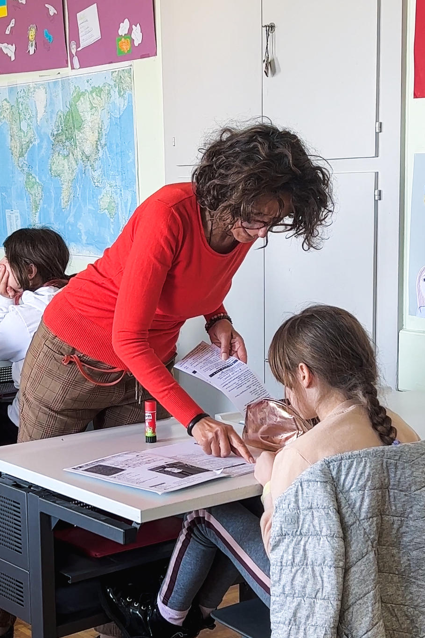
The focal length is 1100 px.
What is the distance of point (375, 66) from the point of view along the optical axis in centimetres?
334

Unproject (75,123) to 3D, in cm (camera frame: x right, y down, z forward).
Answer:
(-59, -83, 472)

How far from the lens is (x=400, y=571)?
5.99 ft

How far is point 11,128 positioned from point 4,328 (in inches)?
74.5

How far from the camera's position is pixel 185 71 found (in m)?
4.11

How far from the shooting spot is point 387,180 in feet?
10.9

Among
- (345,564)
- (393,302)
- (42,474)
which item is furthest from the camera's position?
(393,302)

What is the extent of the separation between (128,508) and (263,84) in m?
2.19

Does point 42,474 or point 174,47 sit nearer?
point 42,474

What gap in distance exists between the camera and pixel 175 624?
225 cm

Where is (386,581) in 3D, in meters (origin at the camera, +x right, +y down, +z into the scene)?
(0.29, 0.44, 1.82)

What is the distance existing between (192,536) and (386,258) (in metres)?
1.50

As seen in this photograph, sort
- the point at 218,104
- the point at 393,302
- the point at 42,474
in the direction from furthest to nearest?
the point at 218,104
the point at 393,302
the point at 42,474

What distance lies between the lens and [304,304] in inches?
145

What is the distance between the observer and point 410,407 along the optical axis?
2.84 m

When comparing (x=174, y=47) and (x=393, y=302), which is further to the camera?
(x=174, y=47)

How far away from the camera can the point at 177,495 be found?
6.54 ft

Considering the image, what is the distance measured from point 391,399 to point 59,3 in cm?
261

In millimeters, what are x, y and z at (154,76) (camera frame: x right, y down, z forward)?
(-225, -936, 4294)

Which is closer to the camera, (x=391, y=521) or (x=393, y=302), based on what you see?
(x=391, y=521)

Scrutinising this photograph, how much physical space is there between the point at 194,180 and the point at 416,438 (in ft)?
2.34

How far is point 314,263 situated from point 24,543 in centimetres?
170

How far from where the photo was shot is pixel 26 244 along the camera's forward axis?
3.37 meters
